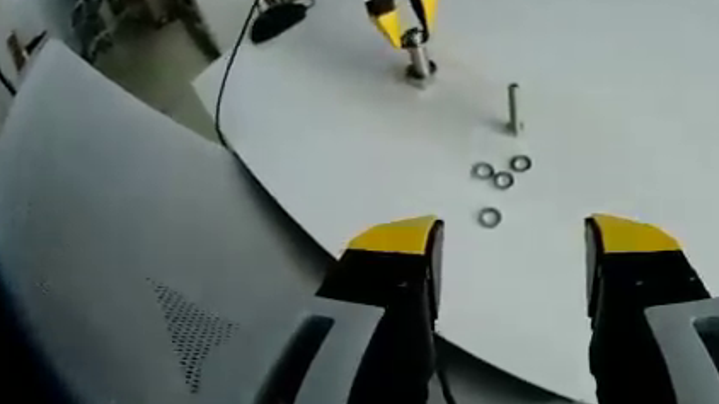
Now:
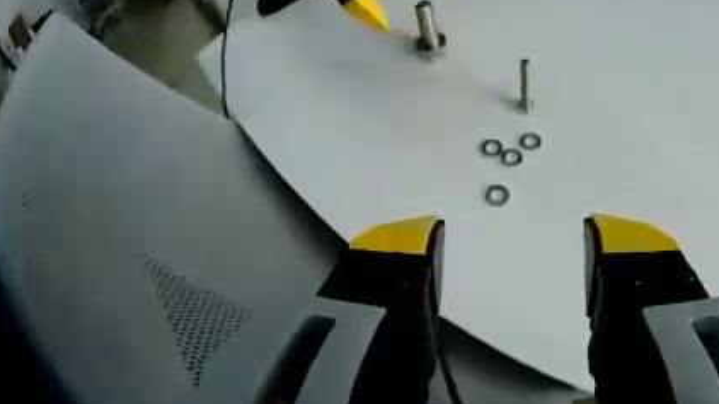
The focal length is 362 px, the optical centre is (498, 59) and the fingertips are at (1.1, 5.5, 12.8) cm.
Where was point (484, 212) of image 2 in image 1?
[478, 233]
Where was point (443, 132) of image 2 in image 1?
[434, 156]
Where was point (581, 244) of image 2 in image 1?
[582, 246]
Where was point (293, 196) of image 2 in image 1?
[290, 222]
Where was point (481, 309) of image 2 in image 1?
[479, 326]
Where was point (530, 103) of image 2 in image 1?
[520, 125]
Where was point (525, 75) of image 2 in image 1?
[514, 99]
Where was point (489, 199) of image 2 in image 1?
[482, 220]
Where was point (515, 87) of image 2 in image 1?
[504, 111]
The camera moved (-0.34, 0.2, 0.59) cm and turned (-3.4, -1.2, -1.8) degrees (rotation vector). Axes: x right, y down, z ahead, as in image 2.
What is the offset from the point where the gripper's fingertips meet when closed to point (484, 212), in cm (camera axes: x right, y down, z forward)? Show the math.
Same point in image 1: (478, 233)
Lens distortion: too large to triangulate
Depth ~ 26.2 cm
Right of the camera ~ -1.1 cm
Down from the camera ~ 11.8 cm
From the fingertips = (right, down, depth) - fingertips = (-1.1, 11.8, 26.2) - (1.1, 5.5, 12.8) = (-2.2, 6.3, 13.4) cm
Would closing now pinch that exact spot? no
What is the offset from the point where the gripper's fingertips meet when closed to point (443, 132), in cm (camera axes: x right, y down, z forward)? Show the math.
Same point in image 1: (434, 156)
Lens distortion: small
With the camera's turn undone = (434, 156) rotated by (3.4, 1.2, 1.8) degrees = (440, 131)
Parallax in x = 440 - 443 = -3 px, too small to triangulate
Depth ~ 32.3 cm
Right of the camera = (x - centre x) * depth / focal length = (443 - 498) * 32.3 / 362 = -4.9 cm
Down from the camera = (y - centre y) * depth / focal length = (132 - 59) * 32.3 / 362 = 6.5 cm
From the fingertips = (right, down, depth) - fingertips = (-4.9, 6.5, 32.3) - (1.1, 5.5, 12.8) = (-6.0, 1.0, 19.5) cm
Would closing now pinch that exact spot? no
